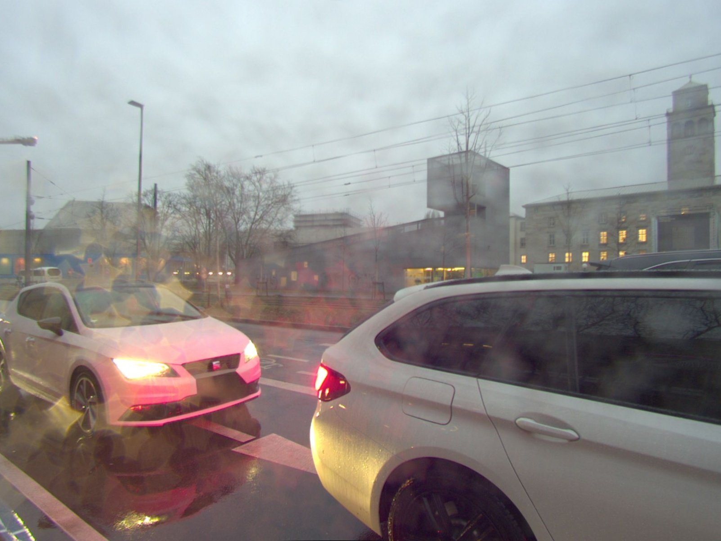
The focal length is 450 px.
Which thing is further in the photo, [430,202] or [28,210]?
[430,202]

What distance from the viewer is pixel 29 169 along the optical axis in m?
32.5

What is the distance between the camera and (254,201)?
76.2 metres

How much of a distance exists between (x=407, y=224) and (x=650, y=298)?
45.7 metres

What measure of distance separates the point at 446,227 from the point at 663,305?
43.2 m

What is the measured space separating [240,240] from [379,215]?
5234cm

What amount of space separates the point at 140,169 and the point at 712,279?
68.7 ft

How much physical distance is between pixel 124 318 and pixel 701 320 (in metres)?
5.95

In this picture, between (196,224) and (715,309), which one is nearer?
(715,309)

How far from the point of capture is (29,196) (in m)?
32.5

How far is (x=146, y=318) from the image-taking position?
600 cm

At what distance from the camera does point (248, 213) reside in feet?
239

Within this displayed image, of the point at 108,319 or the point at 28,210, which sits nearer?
the point at 108,319

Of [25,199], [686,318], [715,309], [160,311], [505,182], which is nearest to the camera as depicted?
[715,309]

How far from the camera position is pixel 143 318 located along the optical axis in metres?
5.98

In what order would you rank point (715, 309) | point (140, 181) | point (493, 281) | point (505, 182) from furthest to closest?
point (505, 182), point (140, 181), point (493, 281), point (715, 309)

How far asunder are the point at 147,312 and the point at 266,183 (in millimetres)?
75671

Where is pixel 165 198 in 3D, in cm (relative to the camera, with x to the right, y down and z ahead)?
(-3281, -1182, 7405)

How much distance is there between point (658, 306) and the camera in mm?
1728

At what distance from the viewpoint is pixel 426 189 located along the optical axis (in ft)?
150

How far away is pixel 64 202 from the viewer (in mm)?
34658

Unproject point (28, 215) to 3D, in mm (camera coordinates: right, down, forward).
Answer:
(-24841, -4025, 32445)

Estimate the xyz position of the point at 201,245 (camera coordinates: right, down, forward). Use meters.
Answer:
(-21.33, -3.17, 59.34)
